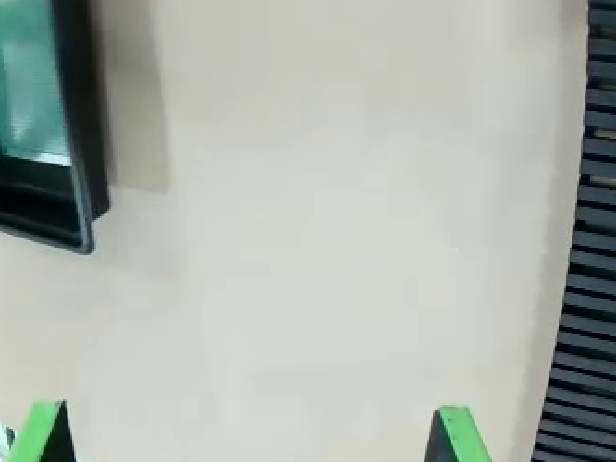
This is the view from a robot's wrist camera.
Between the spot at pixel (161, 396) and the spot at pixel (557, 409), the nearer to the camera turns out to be the spot at pixel (557, 409).
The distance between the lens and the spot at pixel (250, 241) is 307 millimeters.
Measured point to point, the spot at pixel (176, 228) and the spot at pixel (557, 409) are 198 millimeters apart.
